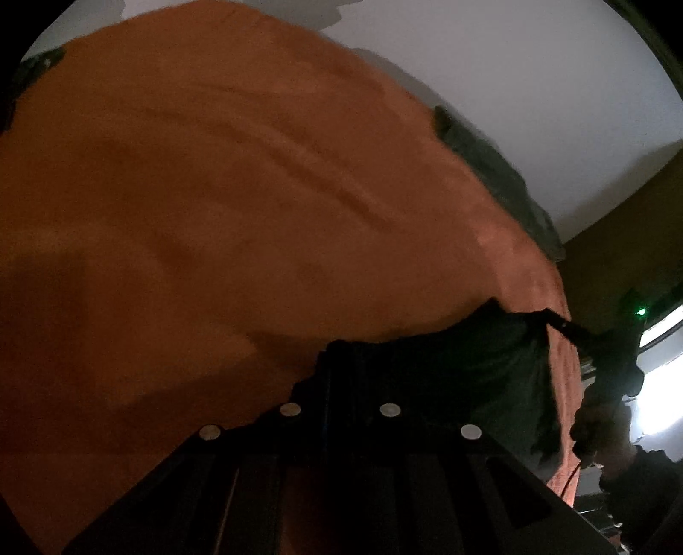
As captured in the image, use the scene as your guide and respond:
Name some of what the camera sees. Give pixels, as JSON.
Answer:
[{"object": "orange bedspread", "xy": [213, 213]}, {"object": "dark garment", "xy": [482, 363]}]

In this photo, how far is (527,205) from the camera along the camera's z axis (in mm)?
594

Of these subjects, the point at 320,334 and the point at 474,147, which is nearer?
the point at 320,334

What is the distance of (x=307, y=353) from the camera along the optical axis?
0.478ft

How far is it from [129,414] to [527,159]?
1.112 meters

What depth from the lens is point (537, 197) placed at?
0.785 metres

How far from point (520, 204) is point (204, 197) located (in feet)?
2.434

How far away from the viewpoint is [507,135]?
649mm

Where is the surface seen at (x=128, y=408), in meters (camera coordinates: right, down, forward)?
(-0.099, 0.057, 0.084)

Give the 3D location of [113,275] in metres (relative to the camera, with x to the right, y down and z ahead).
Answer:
(-0.119, -0.006, 0.101)

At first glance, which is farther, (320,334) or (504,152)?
(504,152)

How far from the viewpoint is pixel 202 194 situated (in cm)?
14.7

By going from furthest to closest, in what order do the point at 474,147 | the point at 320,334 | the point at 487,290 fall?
the point at 474,147
the point at 487,290
the point at 320,334

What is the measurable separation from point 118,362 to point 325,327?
0.120 meters

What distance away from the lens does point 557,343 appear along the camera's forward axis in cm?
42.1

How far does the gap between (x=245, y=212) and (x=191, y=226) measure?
3.9 cm

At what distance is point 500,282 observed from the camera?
1.093 feet

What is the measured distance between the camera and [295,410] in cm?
8.3
